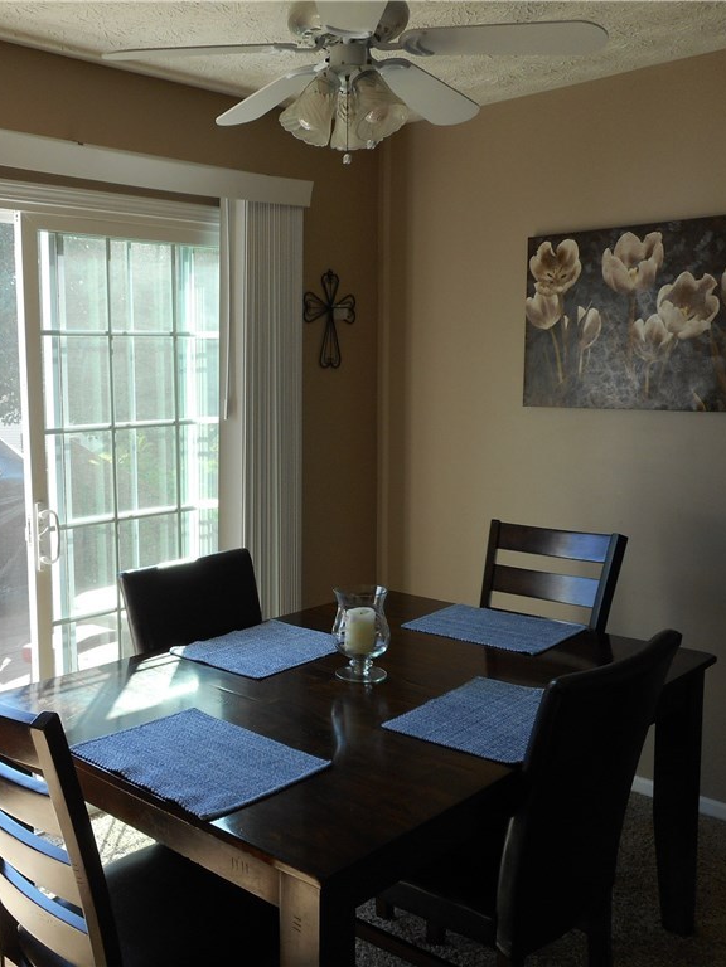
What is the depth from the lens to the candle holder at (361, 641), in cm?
228.8
